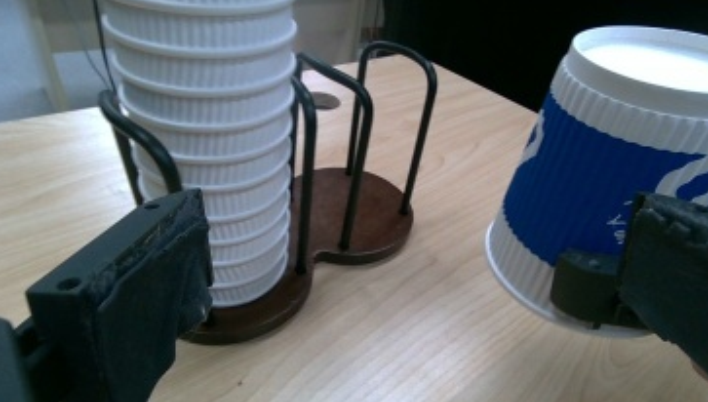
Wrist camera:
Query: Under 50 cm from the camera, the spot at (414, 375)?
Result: yep
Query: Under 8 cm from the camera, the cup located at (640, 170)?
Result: nope
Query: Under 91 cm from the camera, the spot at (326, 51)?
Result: nope
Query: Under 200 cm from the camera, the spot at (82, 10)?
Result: yep
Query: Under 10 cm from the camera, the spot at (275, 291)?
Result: nope
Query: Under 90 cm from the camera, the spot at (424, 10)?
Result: nope
